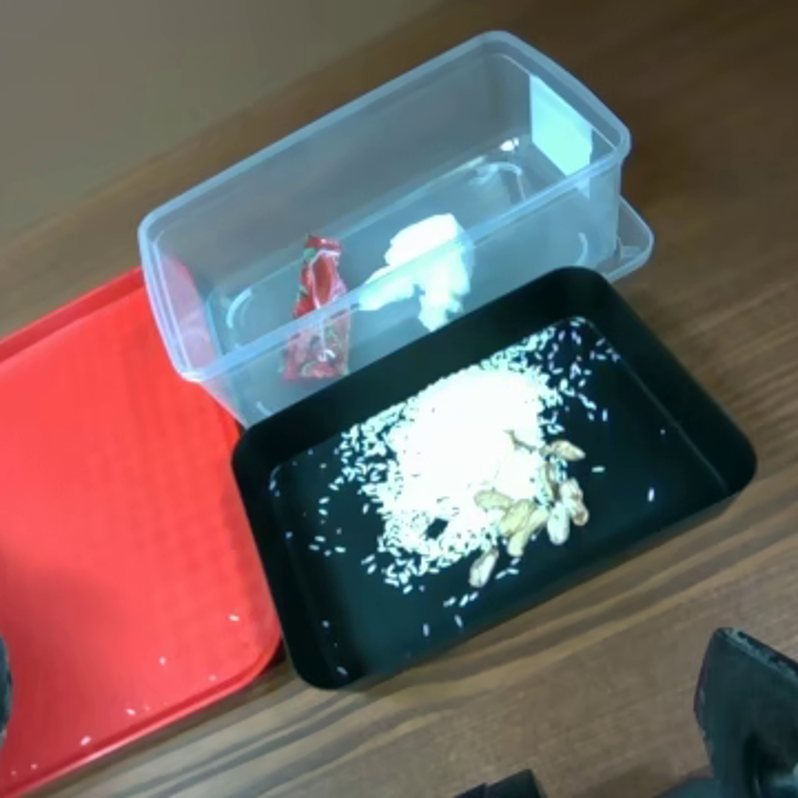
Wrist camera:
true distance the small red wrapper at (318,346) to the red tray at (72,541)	0.241 meters
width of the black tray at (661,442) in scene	0.183 meters
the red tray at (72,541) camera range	0.526 meters
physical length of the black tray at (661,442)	0.270 meters
